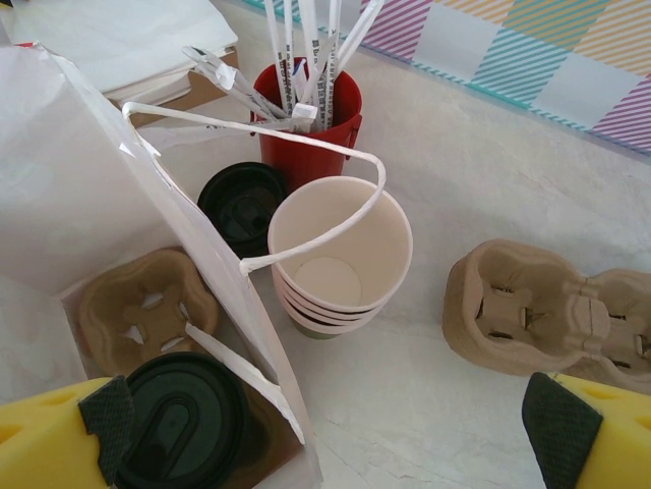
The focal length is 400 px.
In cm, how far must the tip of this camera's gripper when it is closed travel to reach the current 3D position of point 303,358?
29.7

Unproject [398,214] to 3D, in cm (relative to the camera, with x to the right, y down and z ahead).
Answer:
(4.9, -2.0, 25.4)

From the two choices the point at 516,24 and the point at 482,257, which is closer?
the point at 482,257

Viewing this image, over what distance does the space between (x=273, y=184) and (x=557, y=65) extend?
1.285 ft

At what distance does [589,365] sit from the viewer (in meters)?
0.321

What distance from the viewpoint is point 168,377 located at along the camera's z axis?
251 mm

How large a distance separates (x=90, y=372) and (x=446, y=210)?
15.22 inches

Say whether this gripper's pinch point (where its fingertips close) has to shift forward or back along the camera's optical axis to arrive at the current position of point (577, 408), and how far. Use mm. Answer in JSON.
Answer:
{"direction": "back", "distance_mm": 18}

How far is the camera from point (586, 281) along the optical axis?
1.124 feet

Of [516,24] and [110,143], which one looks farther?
[516,24]

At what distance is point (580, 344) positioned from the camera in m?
0.321

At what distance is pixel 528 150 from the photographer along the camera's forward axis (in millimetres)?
505

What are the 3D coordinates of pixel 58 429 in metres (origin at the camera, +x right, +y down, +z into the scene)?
(-0.046, 0.032, 0.069)

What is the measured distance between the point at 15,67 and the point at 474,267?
325mm

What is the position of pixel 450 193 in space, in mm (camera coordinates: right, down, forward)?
(152, -62, 469)

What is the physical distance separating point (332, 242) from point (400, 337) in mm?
135

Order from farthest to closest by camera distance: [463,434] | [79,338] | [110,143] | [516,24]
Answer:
[516,24] → [463,434] → [79,338] → [110,143]

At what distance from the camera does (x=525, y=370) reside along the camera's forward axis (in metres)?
0.325

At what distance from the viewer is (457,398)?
378mm

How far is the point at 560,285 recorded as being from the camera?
0.346 m

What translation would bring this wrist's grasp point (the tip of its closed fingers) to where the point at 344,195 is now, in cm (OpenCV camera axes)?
(1.4, -6.9, 17.3)

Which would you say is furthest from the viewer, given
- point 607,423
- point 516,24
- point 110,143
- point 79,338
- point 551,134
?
point 551,134

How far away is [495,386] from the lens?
386 mm

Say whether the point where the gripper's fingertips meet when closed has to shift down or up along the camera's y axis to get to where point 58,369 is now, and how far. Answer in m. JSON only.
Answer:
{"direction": "down", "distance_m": 0.053}

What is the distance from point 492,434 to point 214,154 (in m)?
0.409

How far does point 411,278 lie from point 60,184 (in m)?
0.320
